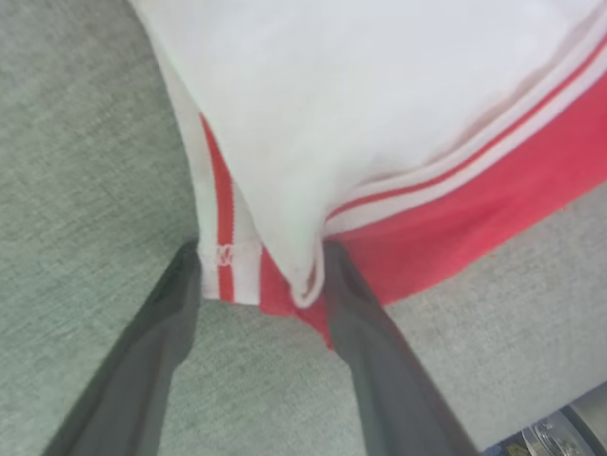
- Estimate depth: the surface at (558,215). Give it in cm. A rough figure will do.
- That's 11 cm.
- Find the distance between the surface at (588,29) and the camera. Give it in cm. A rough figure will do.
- I'd say 9 cm.
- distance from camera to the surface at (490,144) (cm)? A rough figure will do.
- Roughly 9 cm from the viewpoint.
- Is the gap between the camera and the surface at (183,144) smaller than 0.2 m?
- Yes.
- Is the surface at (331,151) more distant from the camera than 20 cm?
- No.
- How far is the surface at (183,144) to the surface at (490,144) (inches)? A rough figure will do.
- Close to 3 in.
